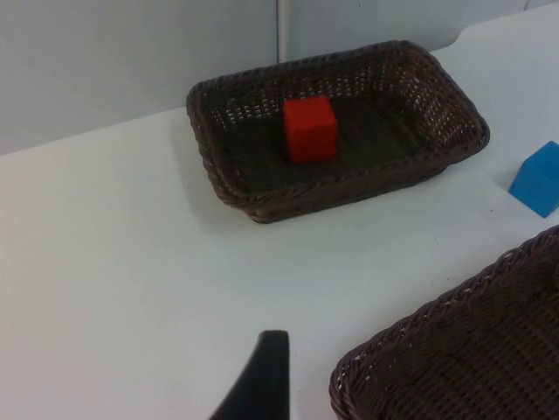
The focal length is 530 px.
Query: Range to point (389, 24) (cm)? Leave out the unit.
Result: 72.2
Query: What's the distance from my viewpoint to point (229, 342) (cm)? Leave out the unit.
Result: 49.1
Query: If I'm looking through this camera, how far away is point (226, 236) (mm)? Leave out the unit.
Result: 563
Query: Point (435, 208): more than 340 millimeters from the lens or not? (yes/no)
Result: Yes
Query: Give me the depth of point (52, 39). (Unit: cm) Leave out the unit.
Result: 55.6
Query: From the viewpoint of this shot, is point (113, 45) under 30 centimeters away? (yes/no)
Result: No
